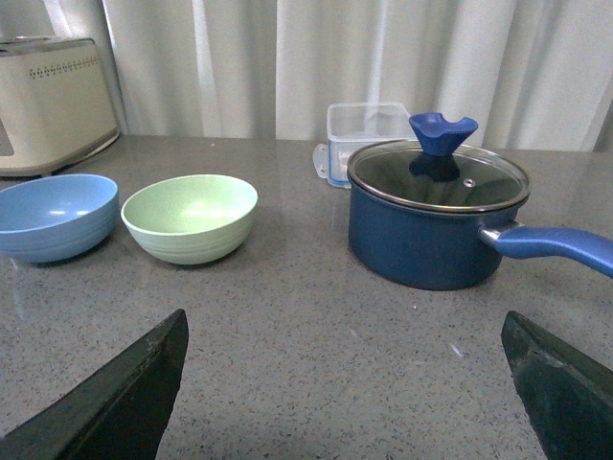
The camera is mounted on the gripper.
Q: 5 in forward along the gripper axis — would that still leave it short of the blue bowl located at 56,227? Answer yes or no.
A: yes
Q: 7 in forward along the gripper axis — would that still leave it short of the green bowl located at 188,219? Answer yes or no.
A: yes
Q: Is the gripper more to the left than the green bowl located at 188,219 is? Answer yes or no.
A: no
Q: Is the blue bowl located at 56,227 positioned to the left or right of the gripper in this frame?
A: left
